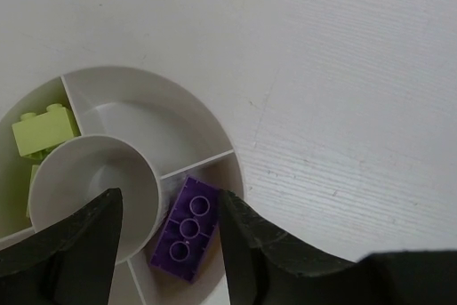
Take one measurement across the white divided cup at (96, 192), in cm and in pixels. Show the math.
Real span ≈ 6.3 cm
Endpoints: (38, 169), (162, 219)
Span in pixels = √((162 - 38)² + (219 - 169)²) = 134 px
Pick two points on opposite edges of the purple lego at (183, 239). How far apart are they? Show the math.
Real span ≈ 6.2 cm
Endpoints: (169, 272), (209, 185)
Span in pixels = √((209 - 169)² + (272 - 185)²) = 96 px
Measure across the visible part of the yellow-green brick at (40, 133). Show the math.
Real span ≈ 3.4 cm
Endpoints: (16, 142), (75, 122)
Span in pixels = √((75 - 16)² + (142 - 122)²) = 62 px
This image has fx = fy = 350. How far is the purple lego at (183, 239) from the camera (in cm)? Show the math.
Distance = focal length × real span / span in pixels = 350 × 6.2 / 96 = 22.6 cm
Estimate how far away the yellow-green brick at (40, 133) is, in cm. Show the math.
Distance = focal length × real span / span in pixels = 350 × 3.4 / 62 = 19.2 cm
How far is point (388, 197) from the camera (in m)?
0.28
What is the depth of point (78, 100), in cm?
20.4
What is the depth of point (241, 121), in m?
0.28
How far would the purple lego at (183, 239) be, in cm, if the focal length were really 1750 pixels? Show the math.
Distance = focal length × real span / span in pixels = 1750 × 6.2 / 96 = 113.0 cm
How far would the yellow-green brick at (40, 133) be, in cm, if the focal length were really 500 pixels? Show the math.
Distance = focal length × real span / span in pixels = 500 × 3.4 / 62 = 27.4 cm
